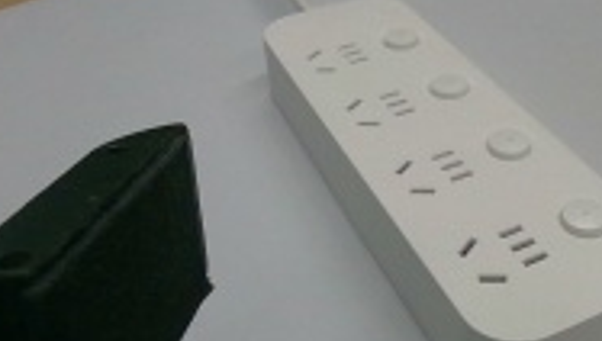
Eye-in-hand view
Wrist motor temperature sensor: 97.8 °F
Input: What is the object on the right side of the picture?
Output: A white power strip
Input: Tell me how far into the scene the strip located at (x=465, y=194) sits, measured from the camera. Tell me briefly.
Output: 213 mm, roughly.
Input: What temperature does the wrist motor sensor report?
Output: 97.8 °F
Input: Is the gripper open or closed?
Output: I can't tell, because only one dark part that may be a gripper finger is in view.
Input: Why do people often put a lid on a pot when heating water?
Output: A lid keeps heat in, so the water boils sooner.
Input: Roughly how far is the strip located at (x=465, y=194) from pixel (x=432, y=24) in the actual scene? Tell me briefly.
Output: It comes to 178 mm.
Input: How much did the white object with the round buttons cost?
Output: The photo doesn't show what it cost, so I can't tell.
